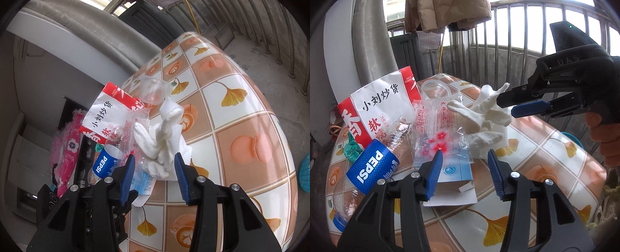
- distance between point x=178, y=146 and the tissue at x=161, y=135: 2.6 centimetres
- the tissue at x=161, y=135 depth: 14.6 centimetres
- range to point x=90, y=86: 173.9 centimetres
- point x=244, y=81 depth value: 15.8 centimetres
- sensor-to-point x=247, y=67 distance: 59.2 centimetres
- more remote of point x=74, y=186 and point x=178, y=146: Point x=178, y=146
